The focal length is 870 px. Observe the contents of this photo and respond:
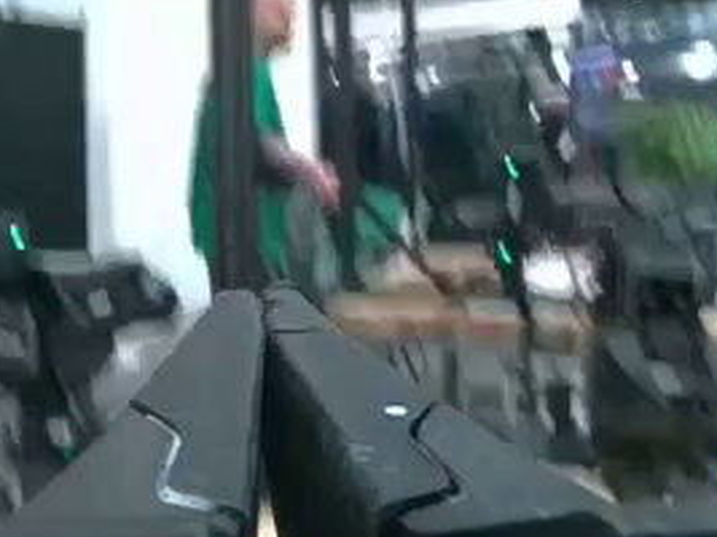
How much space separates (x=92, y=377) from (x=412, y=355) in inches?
31.19

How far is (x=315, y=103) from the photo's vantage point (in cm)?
294.9

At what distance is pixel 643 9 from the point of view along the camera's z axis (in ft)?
11.164

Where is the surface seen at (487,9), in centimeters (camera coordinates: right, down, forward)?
(46.8, -96.8, 334.4)

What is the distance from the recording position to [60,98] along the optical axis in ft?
9.738

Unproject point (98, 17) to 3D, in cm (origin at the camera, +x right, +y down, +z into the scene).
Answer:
(-87.6, -84.9, 282.0)

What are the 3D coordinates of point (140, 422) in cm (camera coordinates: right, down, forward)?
(-1.8, 1.3, 7.1)

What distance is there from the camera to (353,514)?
7.1 centimetres

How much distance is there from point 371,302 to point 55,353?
0.935 m

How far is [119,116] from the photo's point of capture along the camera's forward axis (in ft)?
9.395

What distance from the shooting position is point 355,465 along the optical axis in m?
0.071

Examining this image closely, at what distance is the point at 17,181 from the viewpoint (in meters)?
2.828

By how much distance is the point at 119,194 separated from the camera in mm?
2895

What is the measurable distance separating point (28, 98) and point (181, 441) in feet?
10.038

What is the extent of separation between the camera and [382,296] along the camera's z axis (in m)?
1.749
